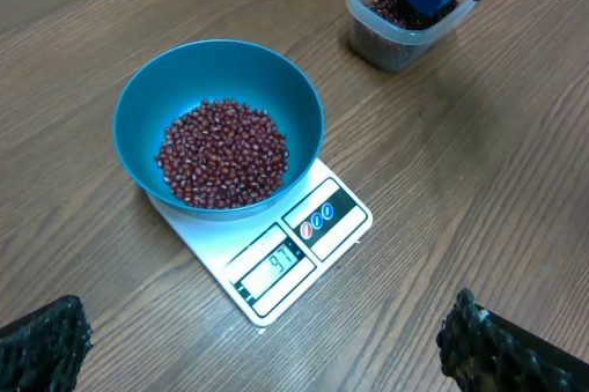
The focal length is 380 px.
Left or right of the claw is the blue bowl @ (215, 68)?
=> left
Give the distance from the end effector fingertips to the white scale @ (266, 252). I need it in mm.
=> 244 mm
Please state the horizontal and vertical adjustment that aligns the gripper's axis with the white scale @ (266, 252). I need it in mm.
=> 5 mm left; 131 mm down
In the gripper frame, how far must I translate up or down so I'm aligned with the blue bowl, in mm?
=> 15 mm up
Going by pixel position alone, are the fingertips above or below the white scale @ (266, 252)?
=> below
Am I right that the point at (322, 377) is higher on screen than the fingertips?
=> no
